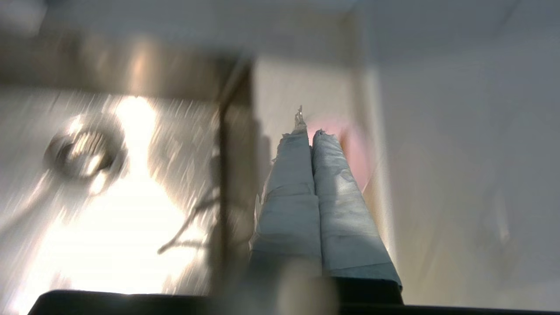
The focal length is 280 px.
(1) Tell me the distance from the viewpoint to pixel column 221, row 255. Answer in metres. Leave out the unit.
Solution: 0.557
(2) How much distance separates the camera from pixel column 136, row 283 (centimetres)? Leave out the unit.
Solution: 50.1
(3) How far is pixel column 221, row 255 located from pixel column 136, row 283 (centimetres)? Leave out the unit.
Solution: 15.6
